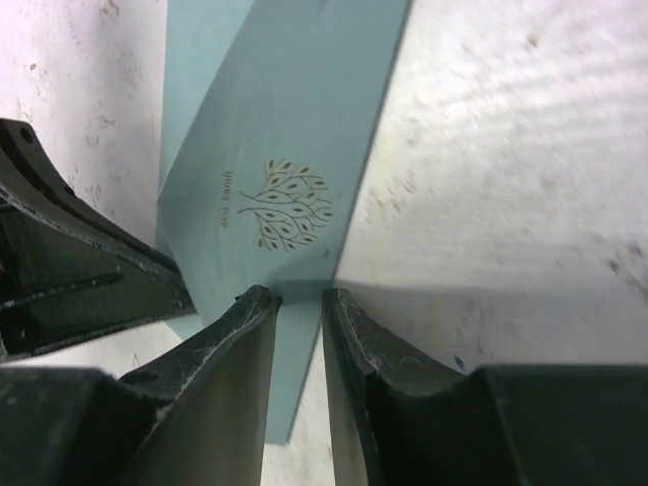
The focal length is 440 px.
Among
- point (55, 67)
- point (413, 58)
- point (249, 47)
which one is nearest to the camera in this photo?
point (413, 58)

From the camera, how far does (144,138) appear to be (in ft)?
0.710

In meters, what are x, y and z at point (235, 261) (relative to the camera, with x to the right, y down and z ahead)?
(-0.037, 0.008, 0.181)

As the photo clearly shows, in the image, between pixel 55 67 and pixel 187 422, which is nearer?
pixel 187 422

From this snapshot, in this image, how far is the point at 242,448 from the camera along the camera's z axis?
87 mm

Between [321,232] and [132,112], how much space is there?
0.135m

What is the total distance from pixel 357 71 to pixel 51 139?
26.4 centimetres

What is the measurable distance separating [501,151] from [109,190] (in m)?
0.224

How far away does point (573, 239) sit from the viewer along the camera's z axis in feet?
0.336

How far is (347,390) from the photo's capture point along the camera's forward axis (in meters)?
0.089

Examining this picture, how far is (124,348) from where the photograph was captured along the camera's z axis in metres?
0.289

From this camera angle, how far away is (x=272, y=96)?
150 millimetres

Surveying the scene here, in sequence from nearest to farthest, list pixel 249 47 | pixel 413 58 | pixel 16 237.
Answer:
pixel 413 58 < pixel 249 47 < pixel 16 237

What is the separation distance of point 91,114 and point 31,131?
0.051m

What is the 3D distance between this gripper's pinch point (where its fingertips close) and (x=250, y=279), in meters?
0.036

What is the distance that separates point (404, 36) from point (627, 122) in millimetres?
57

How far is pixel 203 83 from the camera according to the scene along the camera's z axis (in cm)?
17.6

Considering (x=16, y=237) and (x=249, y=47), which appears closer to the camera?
(x=249, y=47)

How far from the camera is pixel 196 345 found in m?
0.090

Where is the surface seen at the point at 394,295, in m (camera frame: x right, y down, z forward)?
(0.022, 0.016, 0.137)

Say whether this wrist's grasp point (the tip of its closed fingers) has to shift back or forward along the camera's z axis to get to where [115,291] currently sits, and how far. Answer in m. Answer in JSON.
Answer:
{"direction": "forward", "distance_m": 0.037}

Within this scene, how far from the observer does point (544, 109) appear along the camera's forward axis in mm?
101

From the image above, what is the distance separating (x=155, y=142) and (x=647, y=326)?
200mm

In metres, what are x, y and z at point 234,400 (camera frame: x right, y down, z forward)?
(-0.016, 0.028, 0.077)

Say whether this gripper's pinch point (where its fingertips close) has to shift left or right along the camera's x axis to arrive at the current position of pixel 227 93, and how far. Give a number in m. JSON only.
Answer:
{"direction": "left", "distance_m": 0.028}

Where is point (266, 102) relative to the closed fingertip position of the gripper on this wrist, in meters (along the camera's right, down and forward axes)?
(-0.011, -0.067, 0.004)

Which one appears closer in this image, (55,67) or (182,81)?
(182,81)
